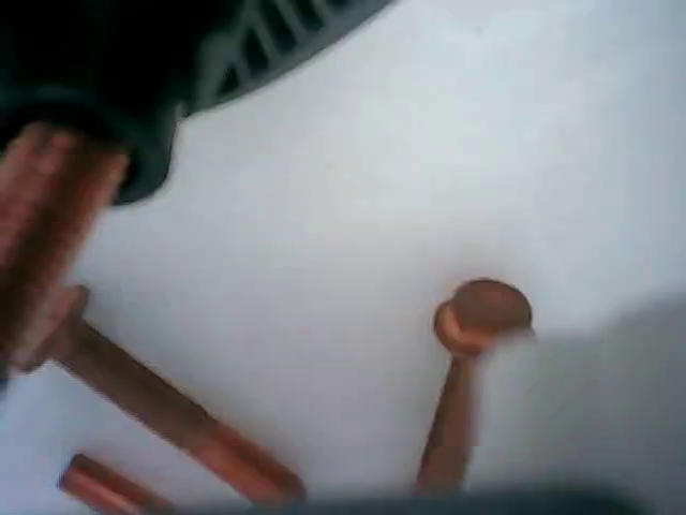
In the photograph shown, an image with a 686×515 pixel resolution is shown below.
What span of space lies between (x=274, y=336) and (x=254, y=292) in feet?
0.040

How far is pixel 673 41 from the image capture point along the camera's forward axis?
0.087m

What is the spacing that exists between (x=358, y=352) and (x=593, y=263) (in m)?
0.057

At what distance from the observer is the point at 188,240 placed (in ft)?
0.354

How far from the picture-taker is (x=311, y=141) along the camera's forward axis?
0.326ft

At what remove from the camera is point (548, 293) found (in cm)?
11.2

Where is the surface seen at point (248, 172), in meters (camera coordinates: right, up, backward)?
(-0.019, 0.016, -0.103)

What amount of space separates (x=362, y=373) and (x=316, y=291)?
0.96 inches

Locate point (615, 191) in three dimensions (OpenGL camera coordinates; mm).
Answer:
(58, 12, -102)

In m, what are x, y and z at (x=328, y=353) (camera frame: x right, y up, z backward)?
(-0.002, -0.025, -0.117)

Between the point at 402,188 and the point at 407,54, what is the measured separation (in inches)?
1.04

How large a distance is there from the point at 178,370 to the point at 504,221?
0.275 feet

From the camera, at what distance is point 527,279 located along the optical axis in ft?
0.363

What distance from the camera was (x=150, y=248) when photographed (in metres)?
0.108

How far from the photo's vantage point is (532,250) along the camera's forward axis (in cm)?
10.8

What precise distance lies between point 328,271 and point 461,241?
0.100 feet

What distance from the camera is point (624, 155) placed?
9.8 cm

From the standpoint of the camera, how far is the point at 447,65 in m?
0.091
